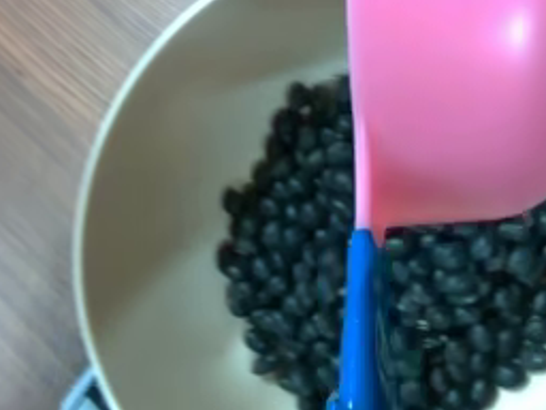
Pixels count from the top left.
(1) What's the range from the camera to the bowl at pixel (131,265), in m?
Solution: ~0.223 m
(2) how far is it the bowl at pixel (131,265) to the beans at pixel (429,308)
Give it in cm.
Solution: ~9.5 cm
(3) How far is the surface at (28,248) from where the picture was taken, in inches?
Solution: ~13.4 in
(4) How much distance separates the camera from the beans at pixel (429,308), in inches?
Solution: ~8.5 in
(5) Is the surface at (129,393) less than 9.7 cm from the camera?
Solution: nope
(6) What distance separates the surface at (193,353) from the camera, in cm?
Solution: ~23.3 cm
